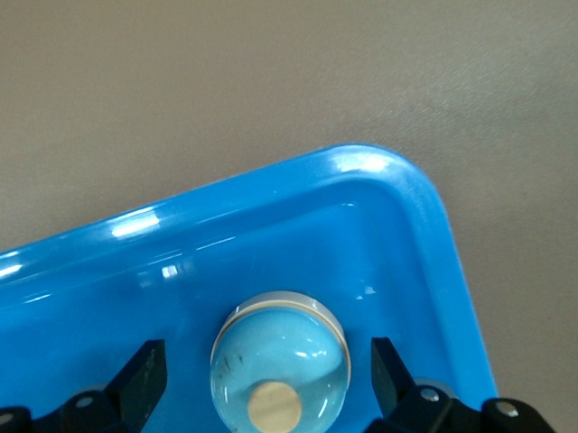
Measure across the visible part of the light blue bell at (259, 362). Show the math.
True size: about 5.9 cm
Endpoints: (210, 362), (350, 362)
Apparent size = 350 - 210 = 140 px
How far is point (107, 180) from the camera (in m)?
0.170
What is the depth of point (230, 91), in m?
0.165
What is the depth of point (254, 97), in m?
0.164
